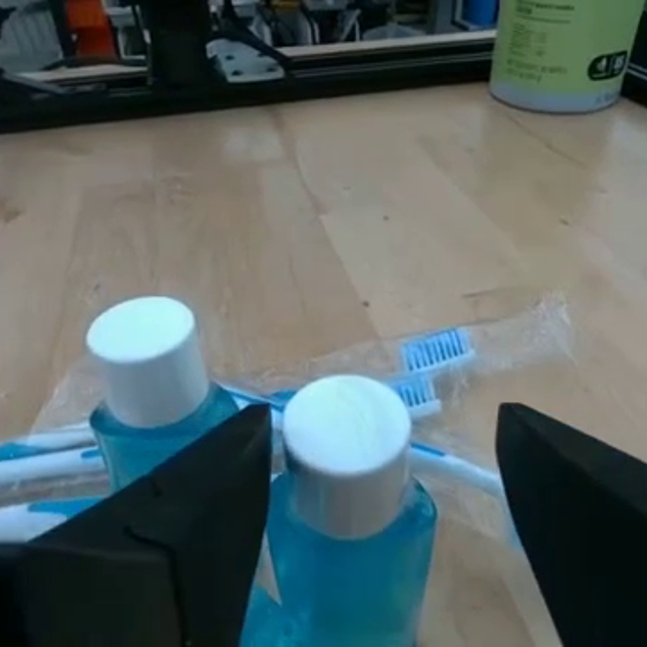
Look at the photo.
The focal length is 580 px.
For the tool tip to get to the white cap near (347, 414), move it 0.7 centimeters left, 0.5 centimeters up and 0.5 centimeters back.
